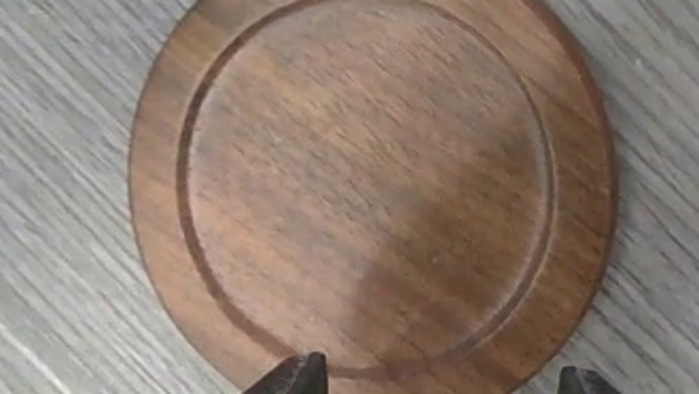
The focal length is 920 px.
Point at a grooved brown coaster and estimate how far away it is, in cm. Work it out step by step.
Pixel: (375, 157)
Endpoints: (150, 79), (600, 276)
Size in pixels = sqrt((600 - 150)^2 + (276 - 79)^2) = 491 px
True size ≈ 9.0 cm
Depth = focal length * true size / size in pixels = 920 * 9.0 / 491 = 16.9 cm
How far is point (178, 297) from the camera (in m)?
0.176
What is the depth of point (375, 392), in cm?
17.4
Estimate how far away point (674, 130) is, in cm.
15.9
